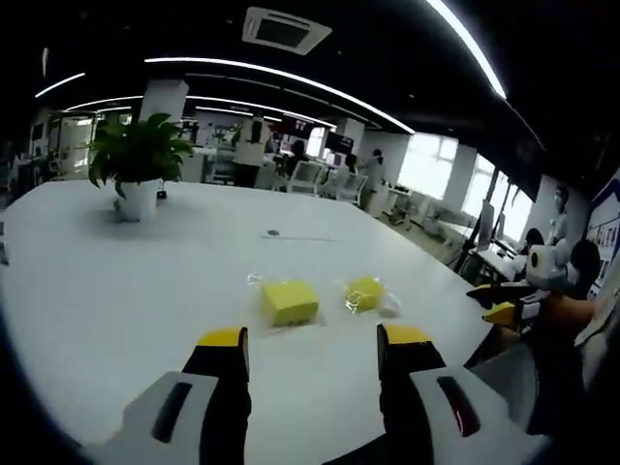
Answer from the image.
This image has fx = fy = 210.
Is the smaller block at (x=364, y=292) less than 20 centimeters from the camera?
Answer:
no
The larger block at (x=288, y=301) — depth?
Answer:
32.7 centimeters
I want to know how far the larger block at (x=288, y=301) is from the smaller block at (x=364, y=292).
Answer:
17.2 centimeters
Tell me the distance from the camera to the surface at (x=299, y=210).
Answer:
96.3 centimeters
The surface at (x=467, y=185) is how far from the camera?
Answer:
387.9 centimeters
Say how far the surface at (x=365, y=149) is from the surface at (x=198, y=202).
Answer:
692.7 centimeters
Measured from the camera, is the surface at (x=198, y=202) farther than the surface at (x=365, y=149)?
Answer:
no
How far away does the surface at (x=173, y=232) sit from the point where this was shot?
Answer:
48.7 centimeters
